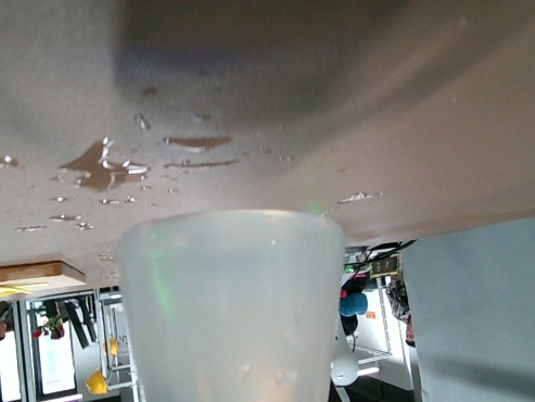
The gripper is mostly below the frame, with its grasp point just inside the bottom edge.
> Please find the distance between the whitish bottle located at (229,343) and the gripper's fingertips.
approximately 6.6 cm
